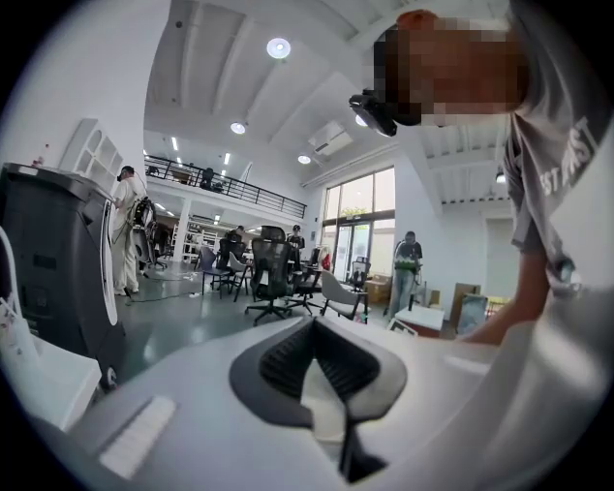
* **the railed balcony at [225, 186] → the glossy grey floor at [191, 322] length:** 20 ft
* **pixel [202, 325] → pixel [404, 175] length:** 19 ft
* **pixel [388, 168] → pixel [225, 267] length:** 20 ft
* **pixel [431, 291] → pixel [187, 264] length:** 25 ft
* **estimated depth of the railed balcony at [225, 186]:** 18 ft
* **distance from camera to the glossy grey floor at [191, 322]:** 4 ft
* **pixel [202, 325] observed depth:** 4 ft
